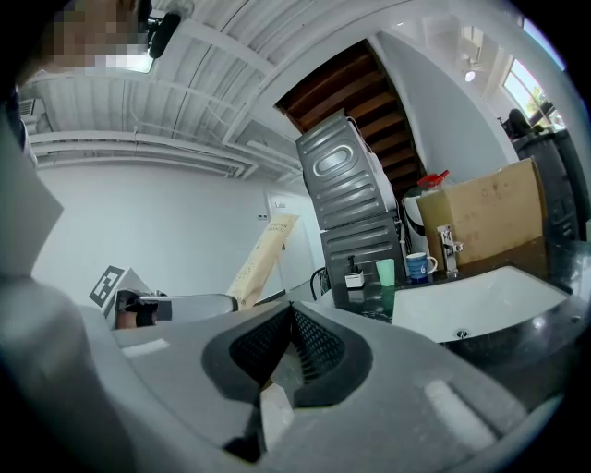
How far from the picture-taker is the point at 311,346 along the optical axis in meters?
0.072

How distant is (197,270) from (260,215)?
55.10 inches

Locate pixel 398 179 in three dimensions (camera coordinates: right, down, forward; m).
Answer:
(1.778, -0.920, 1.967)

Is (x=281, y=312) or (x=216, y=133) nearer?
(x=281, y=312)

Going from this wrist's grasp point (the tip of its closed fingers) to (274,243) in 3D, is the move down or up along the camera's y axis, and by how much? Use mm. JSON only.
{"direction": "up", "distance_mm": 39}

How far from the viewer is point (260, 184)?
268.6cm

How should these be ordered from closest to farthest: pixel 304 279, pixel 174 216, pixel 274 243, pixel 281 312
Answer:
pixel 281 312 < pixel 274 243 < pixel 174 216 < pixel 304 279

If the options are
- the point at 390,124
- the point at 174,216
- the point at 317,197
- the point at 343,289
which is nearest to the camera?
the point at 343,289

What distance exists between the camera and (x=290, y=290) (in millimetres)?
2554

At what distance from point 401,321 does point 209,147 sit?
228.1 centimetres

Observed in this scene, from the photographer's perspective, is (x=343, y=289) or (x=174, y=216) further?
(x=174, y=216)

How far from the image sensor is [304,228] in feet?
10.874

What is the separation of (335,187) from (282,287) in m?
2.070

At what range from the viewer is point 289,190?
128.17 inches

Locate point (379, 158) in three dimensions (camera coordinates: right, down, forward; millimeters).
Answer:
(1264, -1120, 1742)

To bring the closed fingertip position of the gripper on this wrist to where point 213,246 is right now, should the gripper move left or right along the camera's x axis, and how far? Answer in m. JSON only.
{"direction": "left", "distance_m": 1.122}

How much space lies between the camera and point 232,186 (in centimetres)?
221.7

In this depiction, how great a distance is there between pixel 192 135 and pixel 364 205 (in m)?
2.251

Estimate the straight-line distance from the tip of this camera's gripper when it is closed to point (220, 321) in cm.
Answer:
5.4

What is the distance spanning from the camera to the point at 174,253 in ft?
4.629

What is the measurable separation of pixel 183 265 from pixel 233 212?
1076mm

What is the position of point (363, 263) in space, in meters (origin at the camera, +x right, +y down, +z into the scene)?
(0.435, 0.190, 0.813)

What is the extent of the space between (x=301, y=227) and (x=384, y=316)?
2.983m

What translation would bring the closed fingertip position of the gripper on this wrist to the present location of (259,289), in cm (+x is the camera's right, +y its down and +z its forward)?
(-3.5, 1.3, 4.9)

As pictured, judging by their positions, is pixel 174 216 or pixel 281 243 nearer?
pixel 281 243

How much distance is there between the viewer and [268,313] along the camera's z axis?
8.2 centimetres

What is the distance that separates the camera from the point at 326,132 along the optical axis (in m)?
0.899
